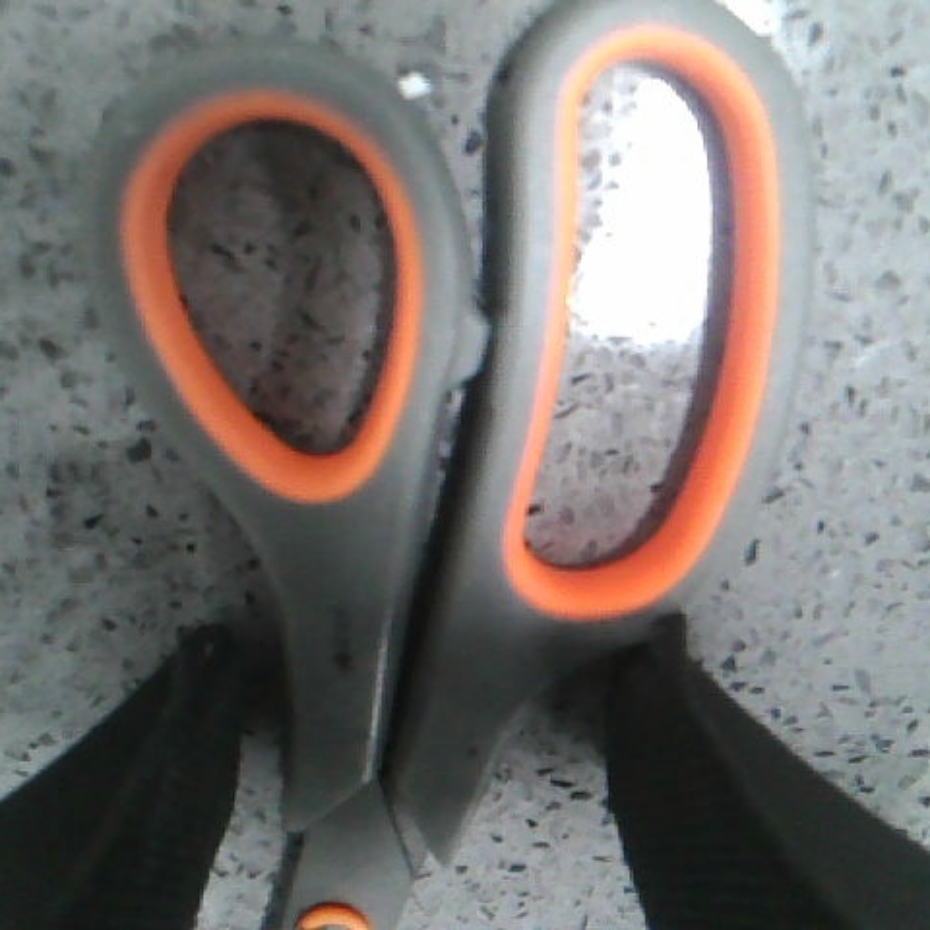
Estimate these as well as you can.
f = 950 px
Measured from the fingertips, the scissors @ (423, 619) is 0.011 meters away.
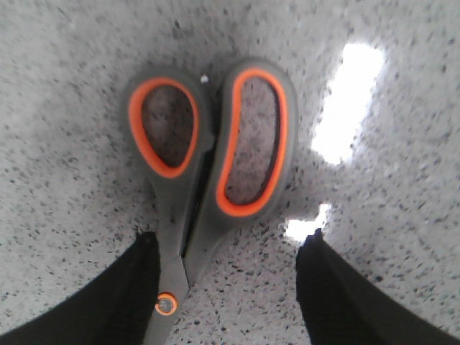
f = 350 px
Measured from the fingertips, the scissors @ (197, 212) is 0.047 meters away.
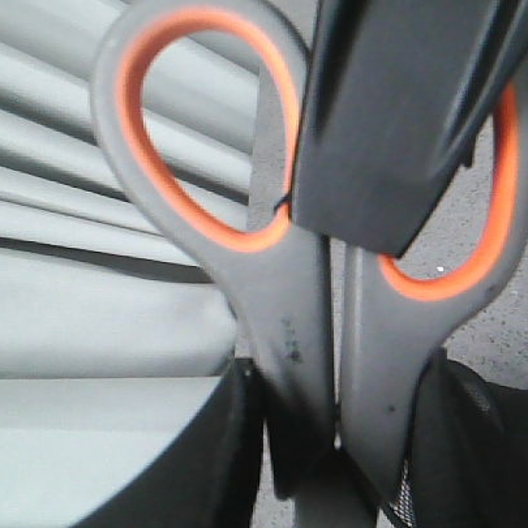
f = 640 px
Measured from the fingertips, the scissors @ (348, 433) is 0.015 meters away.
